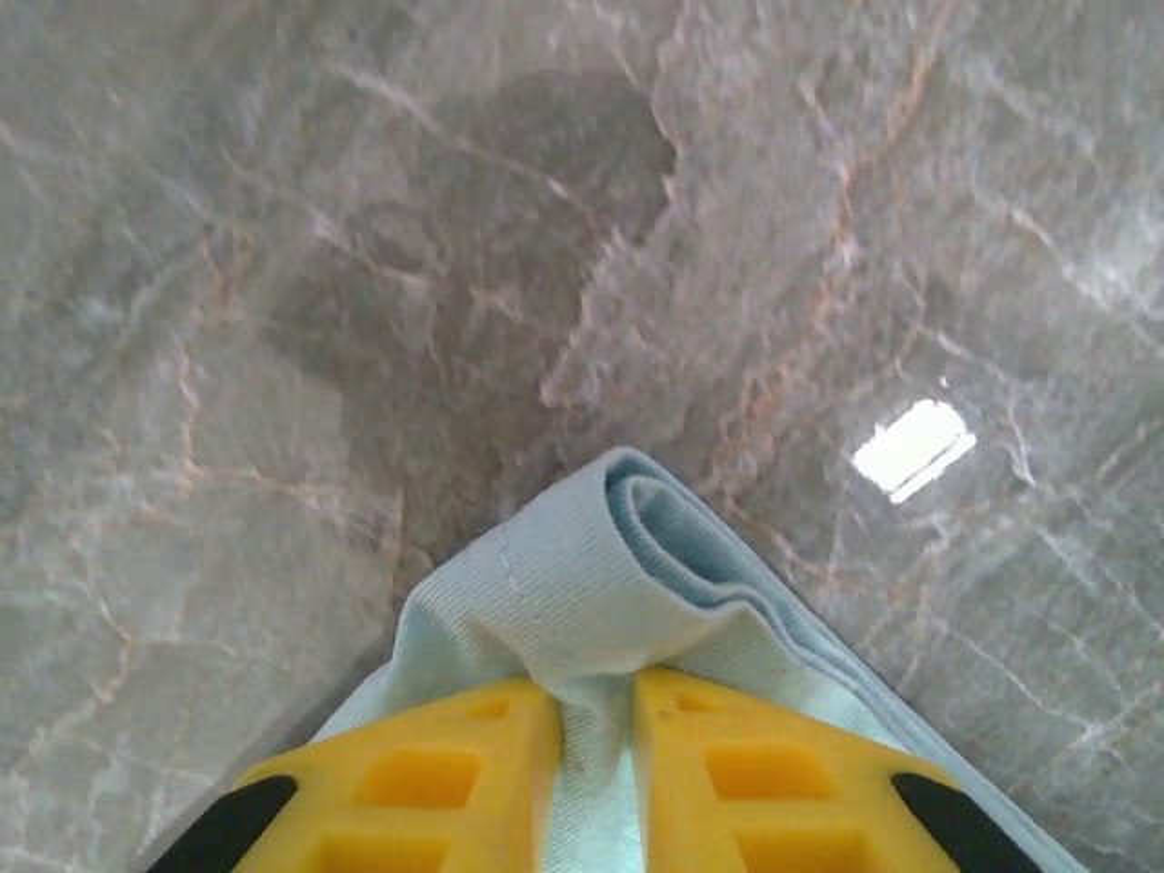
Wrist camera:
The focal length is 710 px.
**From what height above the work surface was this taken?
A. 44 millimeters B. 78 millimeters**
B

